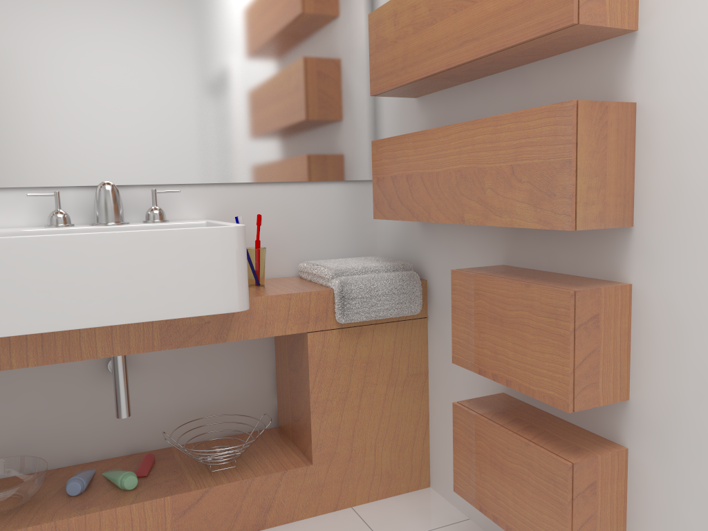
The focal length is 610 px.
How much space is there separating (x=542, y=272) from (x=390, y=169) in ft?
1.90

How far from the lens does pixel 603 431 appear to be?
4.43ft

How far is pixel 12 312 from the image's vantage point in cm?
134

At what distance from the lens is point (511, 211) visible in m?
1.33

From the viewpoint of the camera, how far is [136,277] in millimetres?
1444

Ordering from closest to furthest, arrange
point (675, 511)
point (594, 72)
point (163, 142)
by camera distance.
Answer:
point (675, 511) < point (594, 72) < point (163, 142)

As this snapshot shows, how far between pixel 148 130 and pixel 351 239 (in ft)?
2.60

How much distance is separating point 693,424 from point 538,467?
321mm

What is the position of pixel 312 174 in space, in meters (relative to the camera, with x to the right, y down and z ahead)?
(-0.15, -0.32, 2.17)

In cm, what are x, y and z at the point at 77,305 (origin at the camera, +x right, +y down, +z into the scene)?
(-63, 9, 140)

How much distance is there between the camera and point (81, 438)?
1942 mm

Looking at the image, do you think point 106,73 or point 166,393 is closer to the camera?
point 106,73

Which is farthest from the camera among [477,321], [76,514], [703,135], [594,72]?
[76,514]

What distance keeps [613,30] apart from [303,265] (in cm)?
123

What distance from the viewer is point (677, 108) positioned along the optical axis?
1.13 meters

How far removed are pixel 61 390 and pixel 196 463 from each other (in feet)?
1.56

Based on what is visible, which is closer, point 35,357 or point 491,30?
point 491,30

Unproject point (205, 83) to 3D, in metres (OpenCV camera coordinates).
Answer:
(-0.48, -0.59, 1.99)

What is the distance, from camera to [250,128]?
206 cm

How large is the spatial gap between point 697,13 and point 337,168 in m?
1.31

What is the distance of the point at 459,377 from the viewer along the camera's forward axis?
1.86 m

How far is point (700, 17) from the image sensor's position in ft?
3.52

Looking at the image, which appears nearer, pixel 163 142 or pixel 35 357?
pixel 35 357
